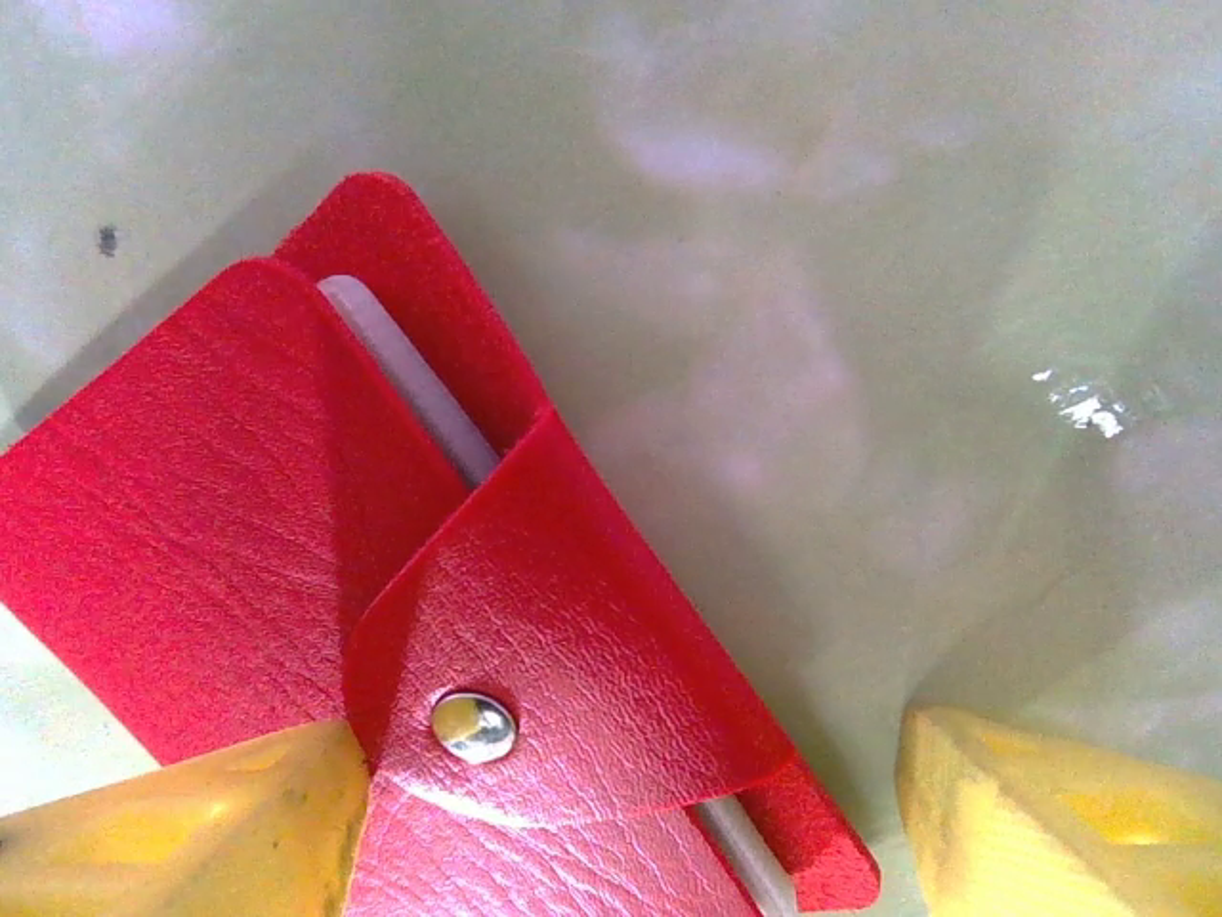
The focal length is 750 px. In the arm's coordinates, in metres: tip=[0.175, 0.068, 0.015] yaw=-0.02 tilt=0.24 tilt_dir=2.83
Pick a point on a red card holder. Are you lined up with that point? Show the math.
Red card holder: at (243, 543)
Going straight down, the gripper lands at: (630, 751)
Offset right in the picture ≈ -0.043 m
Offset up in the picture ≈ 0.029 m
Picture right, in the arm's axes = (cos(yaw), sin(yaw)) = (cos(-0.02), sin(-0.02)) = (1.000, -0.020)
Picture up, in the arm's axes = (-sin(yaw), cos(yaw)) = (0.020, 1.000)
Move = offset right * picture right + offset up * picture up = -0.043 * (1.000, -0.020) + 0.029 * (0.020, 1.000) = (-0.042, 0.030) m
Goal = tip + move = (0.175, 0.068) + (-0.042, 0.030) = (0.133, 0.098) m
Distance to move = sqrt((-0.042)^2 + 0.030^2) = 0.052 m
Lined up (within 0.02 m)? 0.052 >= 0.02, so no
